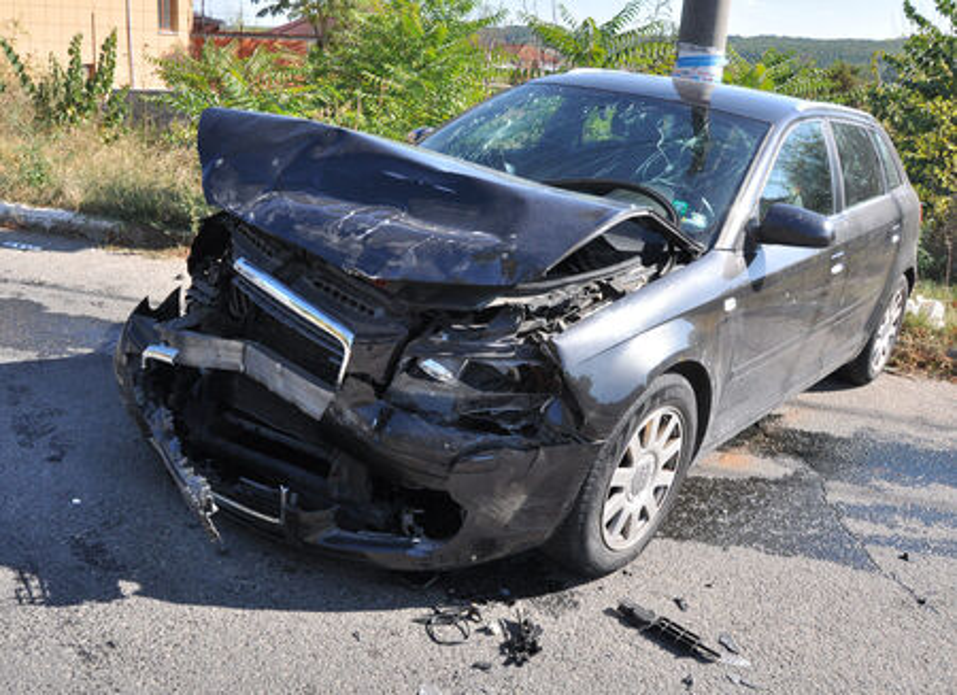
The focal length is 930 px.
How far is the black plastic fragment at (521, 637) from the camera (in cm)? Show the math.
Endpoints: (519, 608), (519, 666)
Actual size ≈ 18.6 cm
Size in pixels = 666 - 608 = 58 px
Depth = focal length × actual size / size in pixels = 930 × 18.6 / 58 = 298.2 cm
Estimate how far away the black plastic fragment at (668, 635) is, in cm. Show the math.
Endpoints: (618, 604), (717, 660)
Actual size ≈ 38.6 cm
Size in pixels = √((717 - 618)² + (660 - 604)²) = 114 px
Depth = focal length × actual size / size in pixels = 930 × 38.6 / 114 = 314.9 cm
